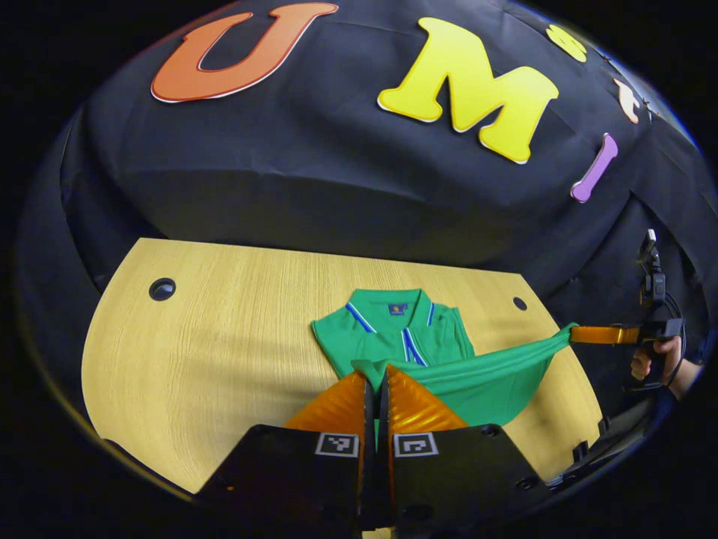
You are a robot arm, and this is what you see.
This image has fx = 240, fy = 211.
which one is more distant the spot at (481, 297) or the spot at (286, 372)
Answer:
The spot at (481, 297).
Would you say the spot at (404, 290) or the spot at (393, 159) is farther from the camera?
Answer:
The spot at (404, 290).
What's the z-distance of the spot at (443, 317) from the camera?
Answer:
Around 43.4 centimeters.
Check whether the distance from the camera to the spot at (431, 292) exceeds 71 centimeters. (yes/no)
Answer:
No.
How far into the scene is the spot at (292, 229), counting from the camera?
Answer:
Around 44.7 centimeters.
